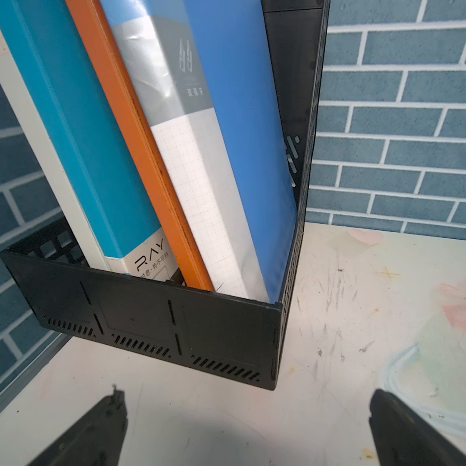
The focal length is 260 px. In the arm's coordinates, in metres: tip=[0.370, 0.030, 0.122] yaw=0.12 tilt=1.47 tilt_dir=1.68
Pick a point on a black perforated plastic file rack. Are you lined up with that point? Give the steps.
Black perforated plastic file rack: pixel (165, 322)
Going straight down, the gripper lands: below the picture
Gap right in the picture ≈ -0.067 m
Gap up in the picture ≈ 0.101 m
Picture right, in the arm's axes = (cos(yaw), sin(yaw)) = (cos(0.12), sin(0.12)) = (0.993, 0.120)
Picture up, in the arm's axes = (-sin(yaw), cos(yaw)) = (-0.120, 0.993)
Move = gap right × picture right + gap up × picture up = -0.067 × (0.993, 0.120) + 0.101 × (-0.120, 0.993) = (-0.079, 0.092) m
Goal = tip + move = (0.370, 0.030) + (-0.079, 0.092) = (0.291, 0.122) m
Length of the move = √((-0.079)² + 0.092²) = 0.121 m
Lined up (within 0.02 m)? 0.121 ≥ 0.02, so no
